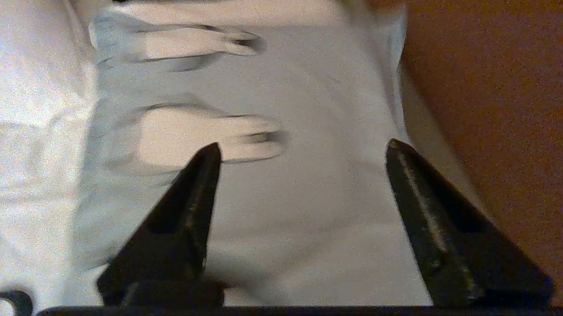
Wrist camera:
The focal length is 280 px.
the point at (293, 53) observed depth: 47 cm.
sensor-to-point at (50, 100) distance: 45 cm.
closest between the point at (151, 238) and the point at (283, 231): The point at (151, 238).
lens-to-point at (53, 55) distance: 45 cm.
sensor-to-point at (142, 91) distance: 40 cm.
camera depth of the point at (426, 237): 8 cm.
